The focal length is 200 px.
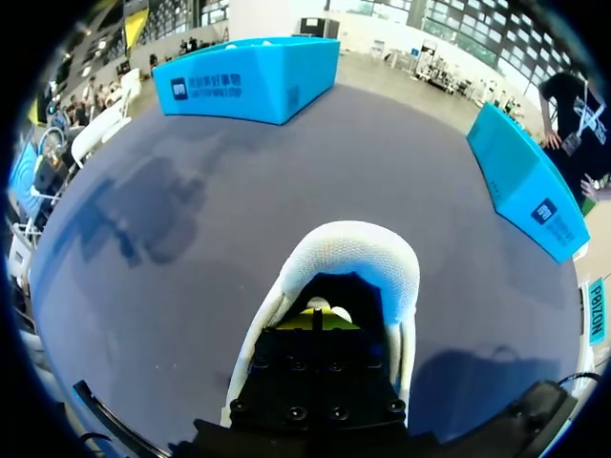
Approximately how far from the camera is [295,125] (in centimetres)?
29.9

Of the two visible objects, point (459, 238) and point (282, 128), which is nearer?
point (459, 238)

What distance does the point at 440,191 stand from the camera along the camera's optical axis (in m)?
0.256

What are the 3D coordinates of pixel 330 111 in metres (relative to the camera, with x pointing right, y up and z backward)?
(0.023, 0.243, -0.342)

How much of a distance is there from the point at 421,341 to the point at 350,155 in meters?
0.248

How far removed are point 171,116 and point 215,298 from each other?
1.503 feet

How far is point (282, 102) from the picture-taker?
0.861 feet

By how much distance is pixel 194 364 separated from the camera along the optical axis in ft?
0.386

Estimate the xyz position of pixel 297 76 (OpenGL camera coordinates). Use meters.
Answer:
(-0.035, 0.259, -0.254)

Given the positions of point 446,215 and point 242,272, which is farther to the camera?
point 446,215

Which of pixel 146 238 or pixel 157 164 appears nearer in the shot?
pixel 146 238

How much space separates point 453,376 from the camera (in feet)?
0.419

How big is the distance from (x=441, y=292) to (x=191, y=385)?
25.3 cm

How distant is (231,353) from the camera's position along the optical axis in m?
0.130

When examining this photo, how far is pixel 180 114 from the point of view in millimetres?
317

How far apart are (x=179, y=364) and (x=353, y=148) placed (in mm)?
338

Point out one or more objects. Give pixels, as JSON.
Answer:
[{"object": "shoe", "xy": [358, 250]}]

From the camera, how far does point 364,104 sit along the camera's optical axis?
386 millimetres
